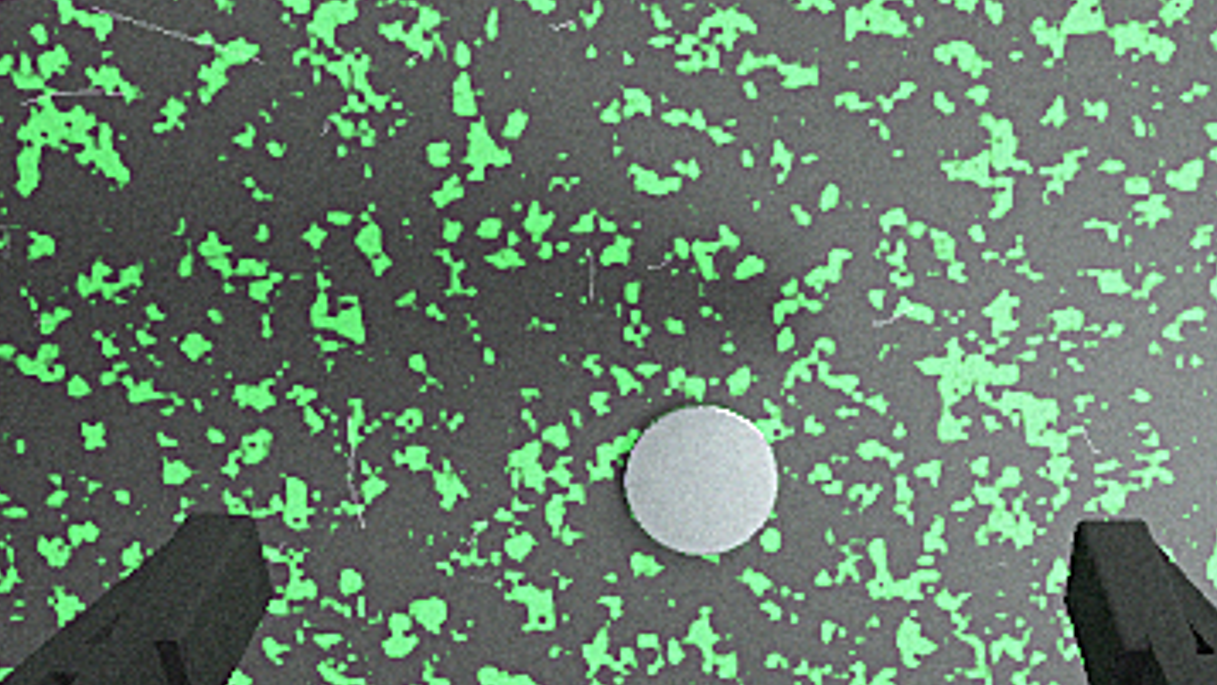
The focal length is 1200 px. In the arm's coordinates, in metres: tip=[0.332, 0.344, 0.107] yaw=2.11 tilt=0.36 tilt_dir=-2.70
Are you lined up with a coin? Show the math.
Coin: at (700, 478)
Where the gripper would land: (681, 443)
Gap right in the picture ≈ 0.002 m
Gap up in the picture ≈ -0.004 m
Picture right, in the arm's axes = (cos(yaw), sin(yaw)) = (cos(2.11), sin(2.11)) = (-0.513, 0.858)
Picture up, in the arm's axes = (-sin(yaw), cos(yaw)) = (-0.858, -0.513)
Move = gap right × picture right + gap up × picture up = 0.002 × (-0.513, 0.858) + (-0.004) × (-0.858, -0.513) = (0.002, 0.004) m
Goal = tip + move = (0.332, 0.344) + (0.002, 0.004) = (0.334, 0.348) m
Distance to move = √(0.002² + 0.004²) = 0.004 m
Lined up (within 0.02 m)? 0.004 < 0.02, so yes
